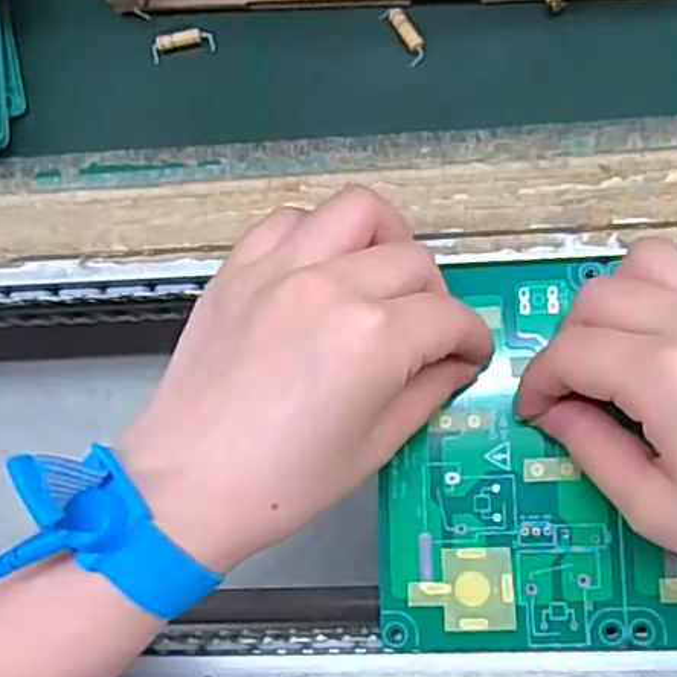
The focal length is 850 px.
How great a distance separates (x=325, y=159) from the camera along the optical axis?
31.9 cm

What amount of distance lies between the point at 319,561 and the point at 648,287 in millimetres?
209

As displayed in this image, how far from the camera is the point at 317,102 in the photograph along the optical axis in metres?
0.326

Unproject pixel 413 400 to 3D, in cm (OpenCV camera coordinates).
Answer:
(2.5, 2.1, 27.7)

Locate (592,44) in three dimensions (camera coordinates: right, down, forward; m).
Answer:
(0.094, -0.106, 0.317)

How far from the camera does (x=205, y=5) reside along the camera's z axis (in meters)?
0.339

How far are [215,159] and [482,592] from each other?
0.607ft

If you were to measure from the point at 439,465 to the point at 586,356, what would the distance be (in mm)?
74

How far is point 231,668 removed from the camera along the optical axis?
29.3 centimetres

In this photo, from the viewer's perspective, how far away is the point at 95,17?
34.9cm

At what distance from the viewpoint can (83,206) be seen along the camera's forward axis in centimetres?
32.9

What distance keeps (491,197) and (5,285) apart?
0.616 feet

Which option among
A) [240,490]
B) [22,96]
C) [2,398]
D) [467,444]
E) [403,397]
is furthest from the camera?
[2,398]

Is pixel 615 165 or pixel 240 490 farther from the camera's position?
pixel 615 165

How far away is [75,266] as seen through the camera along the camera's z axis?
0.330 m

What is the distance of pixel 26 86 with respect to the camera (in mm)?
344

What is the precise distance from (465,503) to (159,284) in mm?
143

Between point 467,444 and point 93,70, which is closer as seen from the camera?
point 467,444

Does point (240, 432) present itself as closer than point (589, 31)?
Yes

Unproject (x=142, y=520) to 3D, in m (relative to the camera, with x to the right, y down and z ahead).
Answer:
(-0.053, 0.051, 0.233)

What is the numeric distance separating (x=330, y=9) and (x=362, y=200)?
98 mm

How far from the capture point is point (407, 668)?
28.6 centimetres

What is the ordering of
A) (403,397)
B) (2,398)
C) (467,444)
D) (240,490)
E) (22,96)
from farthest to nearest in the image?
(2,398)
(22,96)
(467,444)
(403,397)
(240,490)
